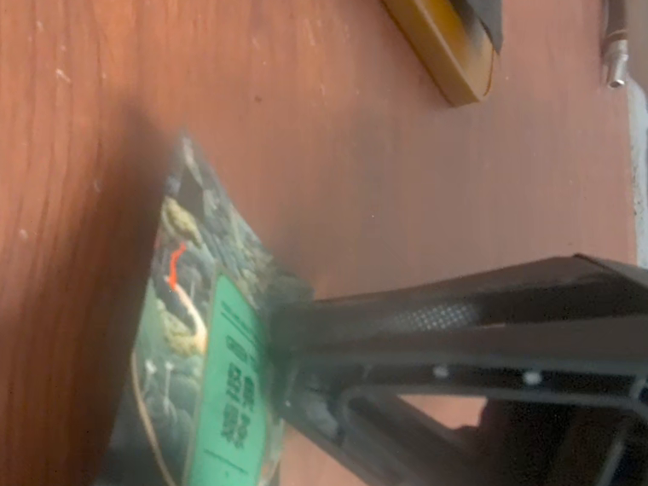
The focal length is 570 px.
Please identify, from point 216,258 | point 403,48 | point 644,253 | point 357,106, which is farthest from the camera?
point 644,253

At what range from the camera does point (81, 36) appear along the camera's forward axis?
104 millimetres

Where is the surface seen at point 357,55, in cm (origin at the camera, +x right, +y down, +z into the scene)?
(0.9, -5.9, 20.4)

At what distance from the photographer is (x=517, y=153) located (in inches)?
14.01

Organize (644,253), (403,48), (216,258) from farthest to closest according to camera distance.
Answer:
1. (644,253)
2. (403,48)
3. (216,258)

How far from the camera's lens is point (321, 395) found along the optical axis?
137mm

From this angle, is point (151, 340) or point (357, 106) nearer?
point (151, 340)

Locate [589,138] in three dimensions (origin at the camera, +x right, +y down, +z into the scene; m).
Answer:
(0.189, -0.076, 0.514)

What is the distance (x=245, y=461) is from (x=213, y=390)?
1.8 centimetres

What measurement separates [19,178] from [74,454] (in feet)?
0.162

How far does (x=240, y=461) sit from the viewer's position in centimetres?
11.6

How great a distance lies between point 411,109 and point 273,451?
14.6 centimetres

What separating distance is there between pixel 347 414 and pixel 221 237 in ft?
0.158

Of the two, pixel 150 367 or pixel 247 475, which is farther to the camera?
pixel 247 475

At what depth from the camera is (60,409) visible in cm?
9.7

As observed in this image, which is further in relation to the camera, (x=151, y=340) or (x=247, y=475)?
(x=247, y=475)

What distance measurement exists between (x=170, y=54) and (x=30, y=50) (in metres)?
0.037

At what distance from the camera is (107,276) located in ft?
0.353

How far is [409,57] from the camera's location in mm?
240

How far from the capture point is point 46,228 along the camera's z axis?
0.313 ft

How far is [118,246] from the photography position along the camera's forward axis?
4.35 inches

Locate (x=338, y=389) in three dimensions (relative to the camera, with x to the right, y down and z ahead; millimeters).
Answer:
(1, 31, 136)

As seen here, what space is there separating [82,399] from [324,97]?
117mm
